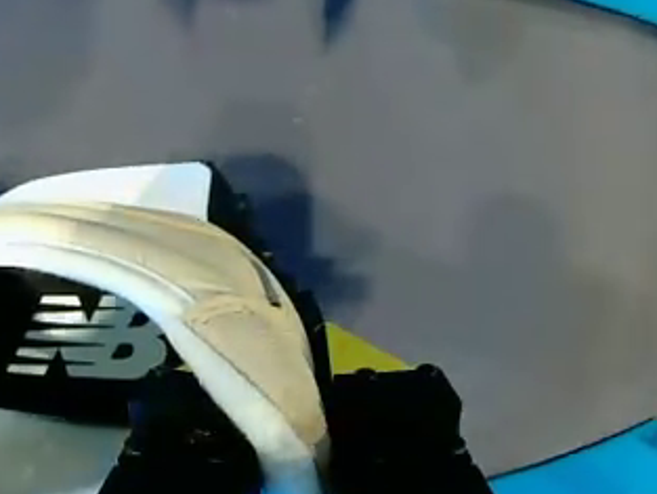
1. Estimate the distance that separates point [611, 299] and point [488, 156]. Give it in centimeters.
18.3 centimeters
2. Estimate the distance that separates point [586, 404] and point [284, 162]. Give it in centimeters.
34.9 centimeters
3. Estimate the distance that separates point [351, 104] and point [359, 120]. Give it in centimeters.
1.2 centimeters
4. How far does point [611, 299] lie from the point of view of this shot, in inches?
12.9 inches
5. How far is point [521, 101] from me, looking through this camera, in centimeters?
28.0 centimeters
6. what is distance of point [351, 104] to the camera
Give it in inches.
10.3 inches
